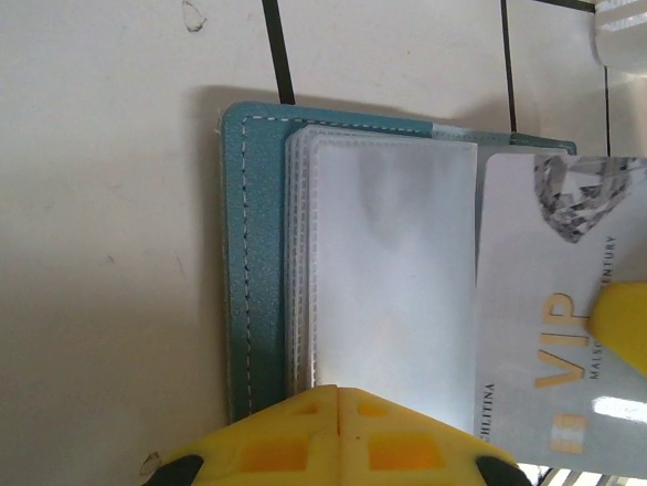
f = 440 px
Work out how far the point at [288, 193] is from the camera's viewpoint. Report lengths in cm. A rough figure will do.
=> It's roughly 9 cm from the lens.
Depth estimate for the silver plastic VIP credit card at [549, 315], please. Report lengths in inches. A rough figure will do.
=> Roughly 5 in from the viewpoint.
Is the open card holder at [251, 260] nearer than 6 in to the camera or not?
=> Yep.
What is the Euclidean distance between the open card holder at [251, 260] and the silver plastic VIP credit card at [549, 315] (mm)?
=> They're about 84 mm apart.
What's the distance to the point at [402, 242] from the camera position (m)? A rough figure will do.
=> 0.10 m or so.
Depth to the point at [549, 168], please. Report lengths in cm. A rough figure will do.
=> It's 11 cm away.
